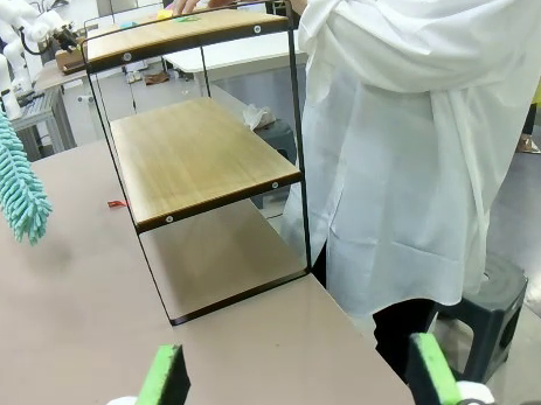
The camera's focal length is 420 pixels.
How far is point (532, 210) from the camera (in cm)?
201.5
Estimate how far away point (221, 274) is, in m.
0.604
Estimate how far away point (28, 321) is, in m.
0.547
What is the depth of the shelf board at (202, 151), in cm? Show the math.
Actual size ≈ 19.6 cm
Opposite edges: (122, 178), (254, 135)
Size in pixels = √((254 - 122)² + (178 - 135)²) = 139 px
Depth = focal length · actual size / size in pixels = 420 · 19.6 / 139 = 59.2 cm
